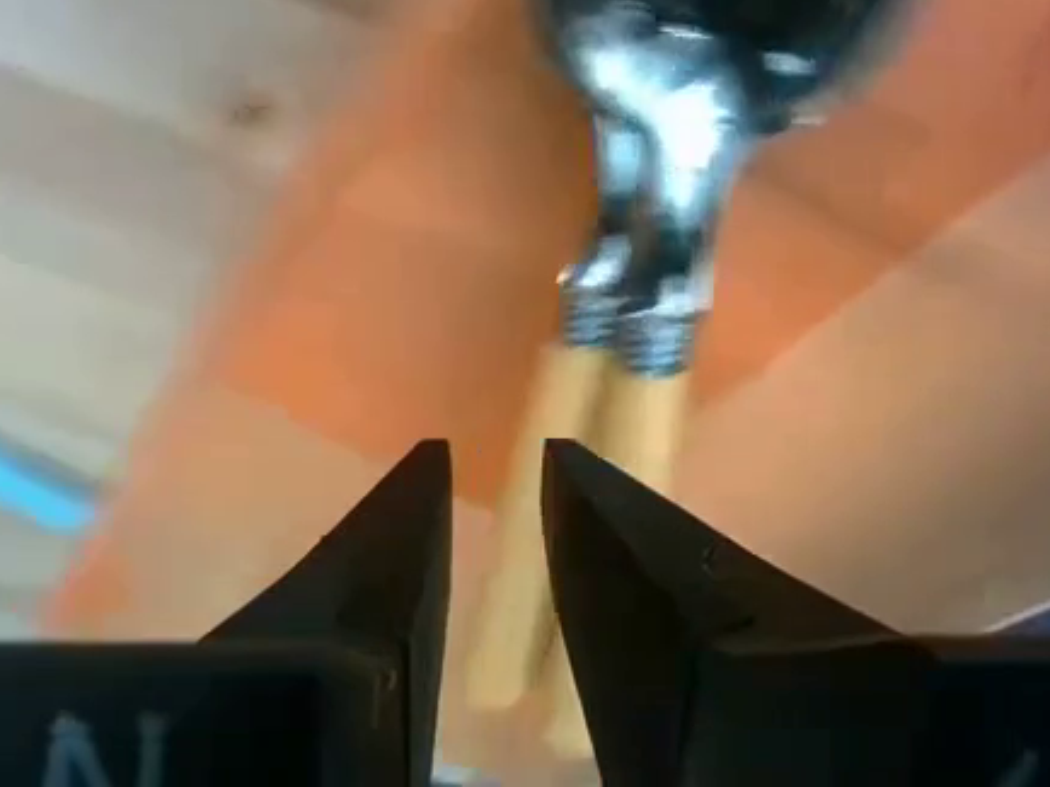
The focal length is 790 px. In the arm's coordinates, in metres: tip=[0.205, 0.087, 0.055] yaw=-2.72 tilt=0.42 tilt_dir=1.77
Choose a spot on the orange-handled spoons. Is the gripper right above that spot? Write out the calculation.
Orange-handled spoons: at (622, 439)
Going straight down, the gripper lands at: (522, 224)
Error right in the image ≈ 0.018 m
Error up in the image ≈ -0.013 m
Image right, in the arm's axes = (cos(yaw), sin(yaw)) = (cos(-2.72), sin(-2.72)) = (-0.912, -0.409)
Image up, in the arm's axes = (-sin(yaw), cos(yaw)) = (0.409, -0.912)
Move = error right · image right + error up · image up = 0.018 · (-0.912, -0.409) + (-0.013) · (0.409, -0.912) = (-0.022, 0.004) m
Target = tip + move = (0.205, 0.087) + (-0.022, 0.004) = (0.183, 0.091) m
Distance to move = √((-0.022)² + 0.004²) = 0.022 m
Lined up (within 0.02 m)? 0.022 ≥ 0.02, so no
